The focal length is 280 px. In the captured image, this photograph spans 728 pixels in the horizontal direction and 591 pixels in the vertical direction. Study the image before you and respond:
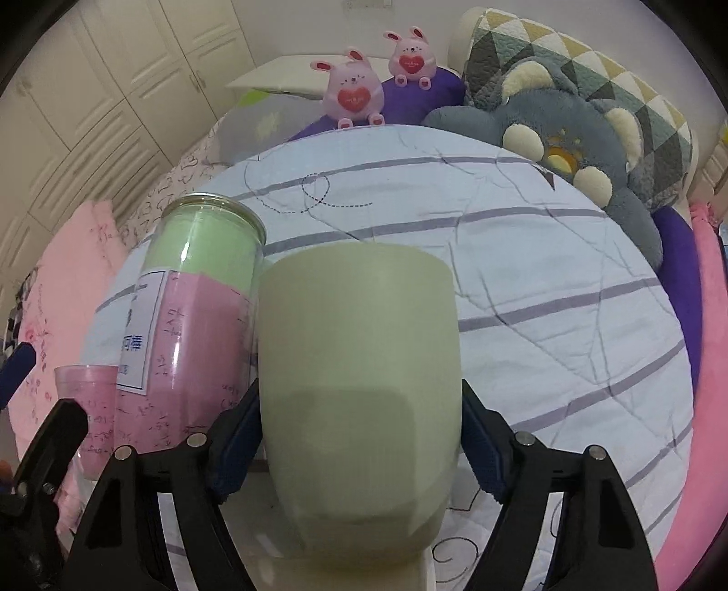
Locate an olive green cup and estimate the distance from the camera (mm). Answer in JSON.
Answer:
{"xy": [360, 391], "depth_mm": 72}

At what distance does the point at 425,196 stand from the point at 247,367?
0.153m

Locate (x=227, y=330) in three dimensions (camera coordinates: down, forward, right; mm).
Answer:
(8, 104, -53)

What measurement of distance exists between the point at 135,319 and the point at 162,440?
0.176ft

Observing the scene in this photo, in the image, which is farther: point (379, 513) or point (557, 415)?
point (557, 415)

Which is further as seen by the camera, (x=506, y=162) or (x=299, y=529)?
(x=506, y=162)

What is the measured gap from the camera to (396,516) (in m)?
0.068

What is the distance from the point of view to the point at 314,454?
7.2cm

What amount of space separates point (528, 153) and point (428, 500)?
651 mm

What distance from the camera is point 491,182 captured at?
17.7 centimetres

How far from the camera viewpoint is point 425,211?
172mm

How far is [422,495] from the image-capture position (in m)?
0.072

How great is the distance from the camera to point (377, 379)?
0.073 m

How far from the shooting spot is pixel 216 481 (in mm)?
60

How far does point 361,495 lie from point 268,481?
78mm

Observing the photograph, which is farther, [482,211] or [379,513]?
[482,211]

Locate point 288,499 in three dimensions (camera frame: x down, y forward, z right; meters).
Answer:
(0.063, 0.076, -0.023)

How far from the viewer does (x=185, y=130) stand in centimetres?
118.1
